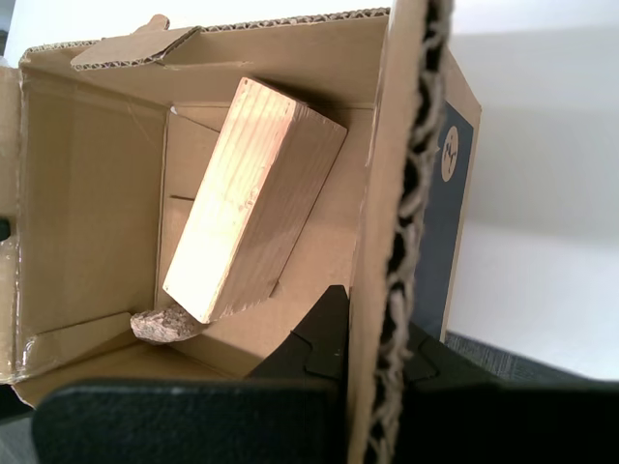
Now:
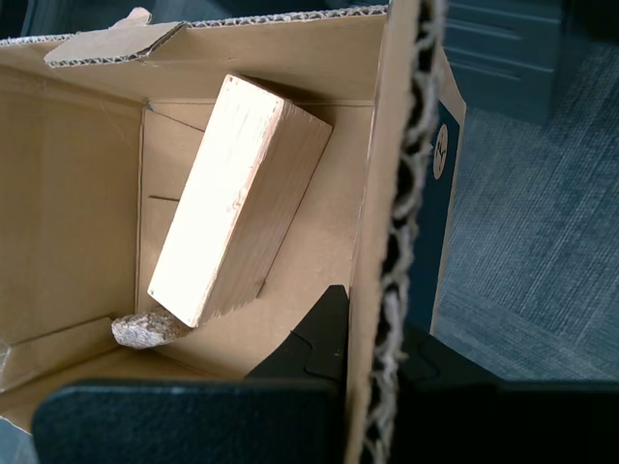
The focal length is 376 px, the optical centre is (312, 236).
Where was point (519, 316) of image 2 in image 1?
hidden
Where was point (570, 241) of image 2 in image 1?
hidden
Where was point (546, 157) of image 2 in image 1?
hidden
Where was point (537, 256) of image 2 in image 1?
hidden
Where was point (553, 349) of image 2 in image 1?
hidden
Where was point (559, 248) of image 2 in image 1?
hidden
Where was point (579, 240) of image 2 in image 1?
hidden
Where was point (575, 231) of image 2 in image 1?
hidden
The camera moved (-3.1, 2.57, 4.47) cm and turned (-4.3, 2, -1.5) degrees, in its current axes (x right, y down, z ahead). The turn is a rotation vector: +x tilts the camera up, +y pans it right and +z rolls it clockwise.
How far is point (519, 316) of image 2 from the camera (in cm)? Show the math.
In image 1: hidden, so can't triangulate
Estimated depth ≈ 24.0 cm
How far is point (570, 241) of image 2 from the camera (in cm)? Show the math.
In image 1: hidden, so can't triangulate
Estimated depth ≈ 22.7 cm
